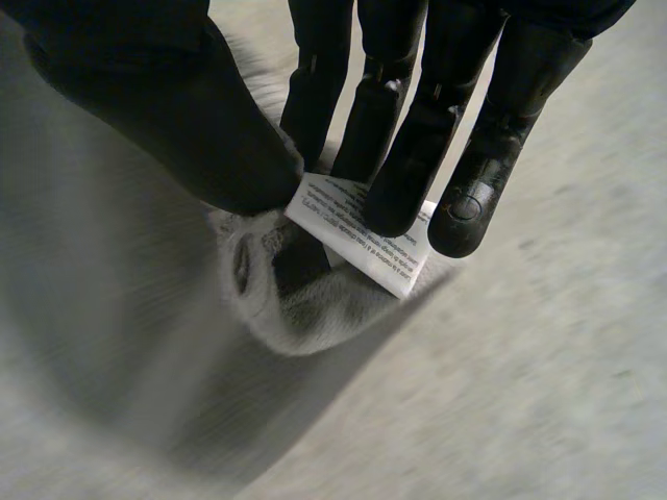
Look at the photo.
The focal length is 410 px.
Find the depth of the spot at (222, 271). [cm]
53.8 cm
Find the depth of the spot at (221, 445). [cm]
52.2 cm
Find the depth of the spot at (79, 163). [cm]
57.0 cm
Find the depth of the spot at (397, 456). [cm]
56.0 cm
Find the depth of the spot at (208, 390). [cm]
53.4 cm
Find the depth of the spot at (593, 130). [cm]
75.3 cm
